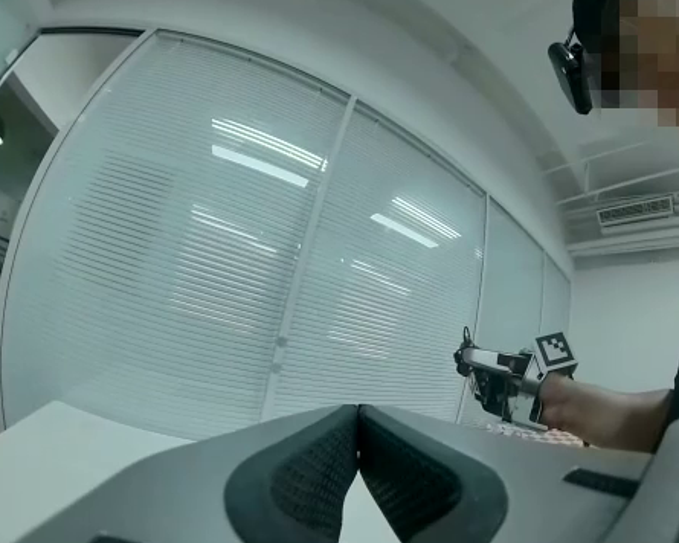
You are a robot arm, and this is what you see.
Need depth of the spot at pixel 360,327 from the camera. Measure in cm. 103.5
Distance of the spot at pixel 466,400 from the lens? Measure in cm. 130.9
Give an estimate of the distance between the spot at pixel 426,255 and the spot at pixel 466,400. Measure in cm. 105.9
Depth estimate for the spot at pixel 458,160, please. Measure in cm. 146.8
